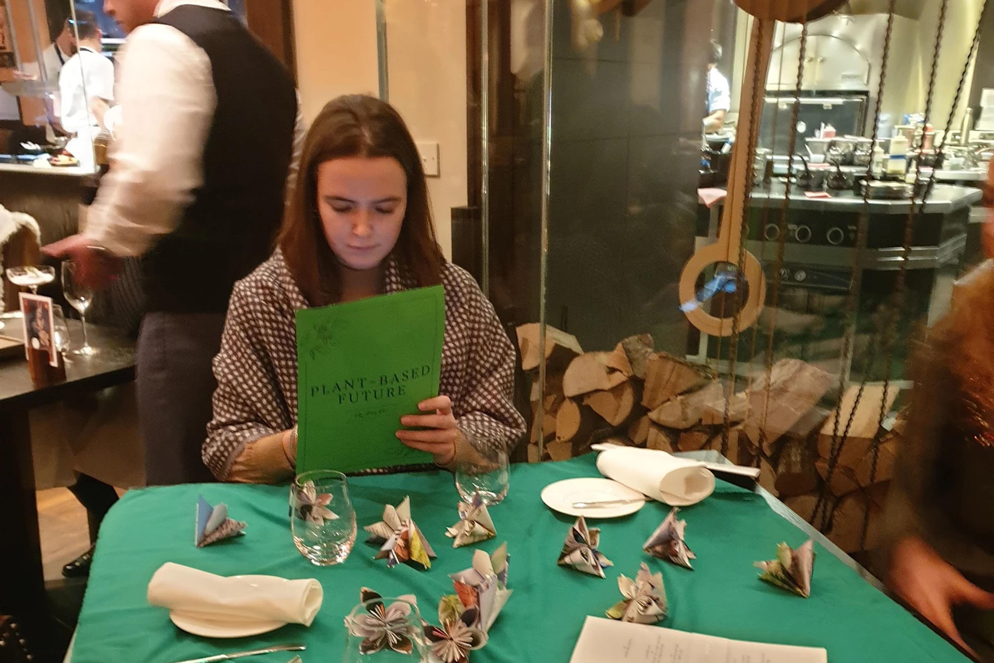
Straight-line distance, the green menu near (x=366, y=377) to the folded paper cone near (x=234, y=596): 0.42 meters.
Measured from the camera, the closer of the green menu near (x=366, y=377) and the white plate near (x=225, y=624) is the white plate.
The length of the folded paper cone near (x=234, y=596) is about 0.22 meters.
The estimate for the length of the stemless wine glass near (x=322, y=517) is 0.13 meters.
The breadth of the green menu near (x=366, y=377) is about 0.22 meters.
